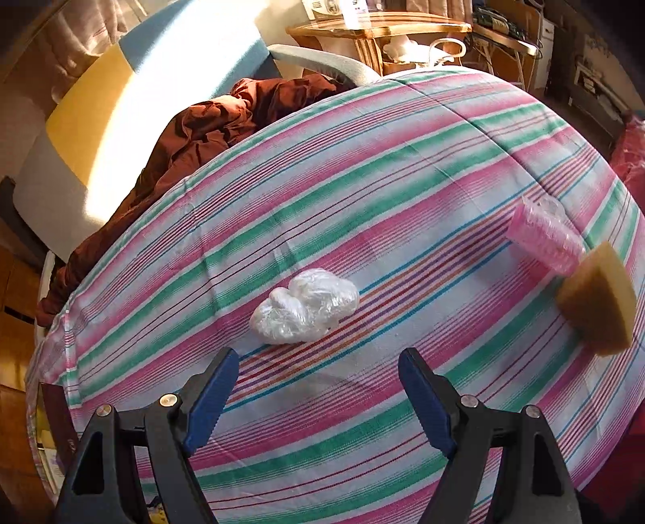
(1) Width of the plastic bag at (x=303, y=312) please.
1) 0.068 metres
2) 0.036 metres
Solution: 2)
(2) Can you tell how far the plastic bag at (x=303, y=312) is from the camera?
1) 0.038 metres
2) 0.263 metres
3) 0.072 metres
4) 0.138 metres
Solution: 4)
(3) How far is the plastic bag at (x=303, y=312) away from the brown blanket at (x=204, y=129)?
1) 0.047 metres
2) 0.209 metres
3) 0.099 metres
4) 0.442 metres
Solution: 4)
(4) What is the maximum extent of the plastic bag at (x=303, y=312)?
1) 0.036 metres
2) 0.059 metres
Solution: 2)
